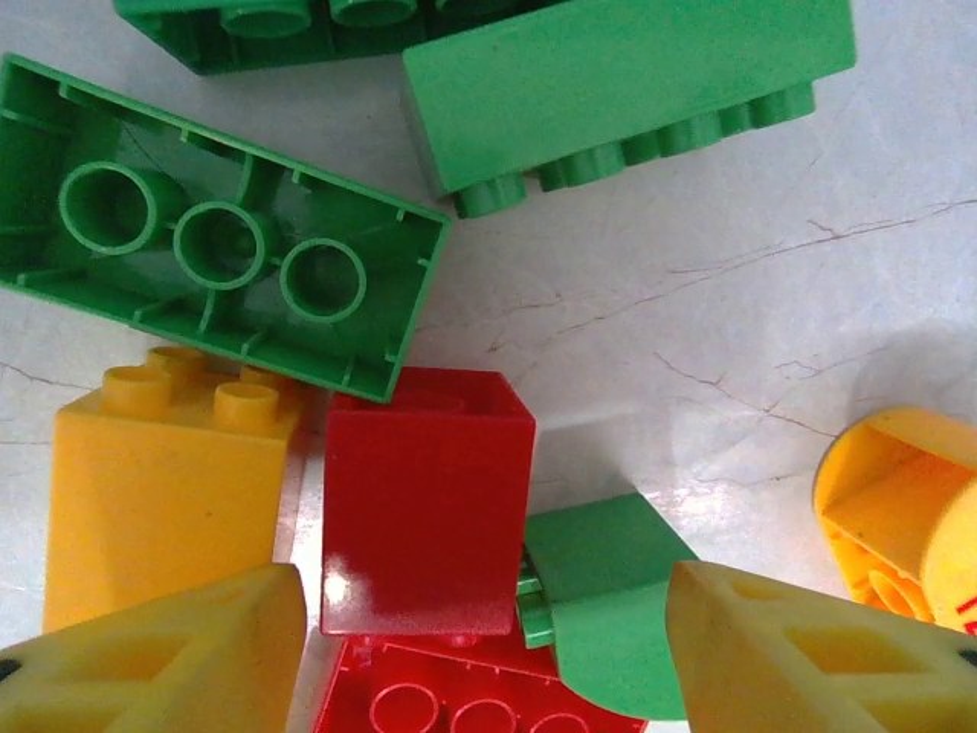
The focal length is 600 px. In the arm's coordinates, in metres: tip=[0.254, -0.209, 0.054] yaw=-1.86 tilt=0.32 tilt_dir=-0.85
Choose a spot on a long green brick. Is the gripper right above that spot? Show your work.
Long green brick: pixel (216, 252)
Spot straight below the gripper: (480, 582)
Offset right in the picture ~ -0.041 m
Offset up in the picture ~ 0.053 m
Picture right, in the arm's axes = (cos(yaw), sin(yaw)) = (cos(-1.86), sin(-1.86)) = (-0.285, -0.958)
Picture up, in the arm's axes = (-sin(yaw), cos(yaw)) = (0.958, -0.285)
Move = offset right * picture right + offset up * picture up = -0.041 * (-0.285, -0.958) + 0.053 * (0.958, -0.285) = (0.062, 0.024) m
Target = tip + move = (0.254, -0.209) + (0.062, 0.024) = (0.316, -0.185) m
Length of the move = sqrt(0.062**2 + 0.024**2) = 0.066 m
Lined up (within 0.02 m)? 0.066 >= 0.02, so no
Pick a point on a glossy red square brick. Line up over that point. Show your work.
Glossy red square brick: pixel (425, 495)
Spot straight below the gripper: (480, 582)
Offset right in the picture ~ -0.008 m
Offset up in the picture ~ 0.015 m
Picture right, in the arm's axes = (cos(yaw), sin(yaw)) = (cos(-1.86), sin(-1.86)) = (-0.285, -0.958)
Picture up, in the arm's axes = (-sin(yaw), cos(yaw)) = (0.958, -0.285)
Move = offset right * picture right + offset up * picture up = -0.008 * (-0.285, -0.958) + 0.015 * (0.958, -0.285) = (0.017, 0.003) m
Target = tip + move = (0.254, -0.209) + (0.017, 0.003) = (0.271, -0.206) m
Length of the move = sqrt(0.017**2 + 0.003**2) = 0.017 m
Lined up already (within 0.02 m)? 0.017 < 0.02, so yes
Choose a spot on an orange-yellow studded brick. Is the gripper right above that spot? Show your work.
Orange-yellow studded brick: pixel (161, 481)
Spot straight below the gripper: (480, 582)
Offset right in the picture ~ -0.047 m
Offset up in the picture ~ 0.021 m
Picture right, in the arm's axes = (cos(yaw), sin(yaw)) = (cos(-1.86), sin(-1.86)) = (-0.285, -0.958)
Picture up, in the arm's axes = (-sin(yaw), cos(yaw)) = (0.958, -0.285)
Move = offset right * picture right + offset up * picture up = -0.047 * (-0.285, -0.958) + 0.021 * (0.958, -0.285) = (0.034, 0.039) m
Target = tip + move = (0.254, -0.209) + (0.034, 0.039) = (0.288, -0.170) m
Length of the move = sqrt(0.034**2 + 0.039**2) = 0.052 m
Lined up (within 0.02 m)? 0.052 >= 0.02, so no
